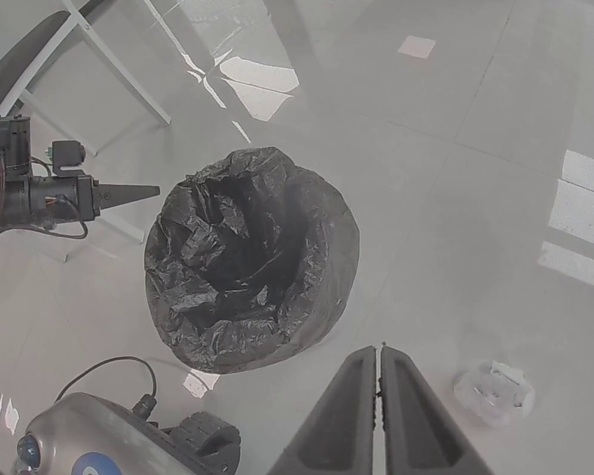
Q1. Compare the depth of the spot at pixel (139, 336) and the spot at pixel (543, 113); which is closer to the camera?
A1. The spot at pixel (543, 113)

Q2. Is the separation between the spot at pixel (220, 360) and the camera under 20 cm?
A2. No

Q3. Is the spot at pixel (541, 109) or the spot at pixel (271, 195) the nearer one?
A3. The spot at pixel (271, 195)

